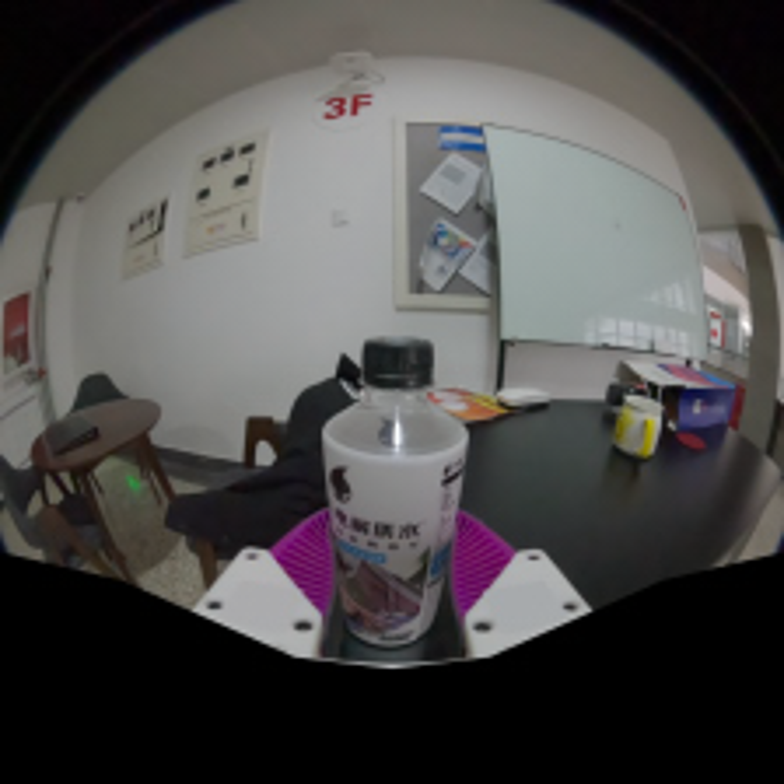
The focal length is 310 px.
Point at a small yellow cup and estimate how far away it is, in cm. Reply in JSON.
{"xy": [638, 428], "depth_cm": 35.3}
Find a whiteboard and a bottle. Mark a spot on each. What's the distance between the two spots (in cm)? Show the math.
Whiteboard: at (596, 250), depth ≈ 84.4 cm
Bottle: at (393, 460), depth ≈ 9.6 cm
Gap across the image ≈ 92.4 cm
Depth gap = 84.4 − 9.6 = 74.8 cm
Distance = √(gap across the image² + depth gap²) = √(92.4² + 74.8²) = 118.9 cm
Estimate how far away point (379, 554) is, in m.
0.107
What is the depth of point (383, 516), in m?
0.102
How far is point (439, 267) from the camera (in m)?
1.290
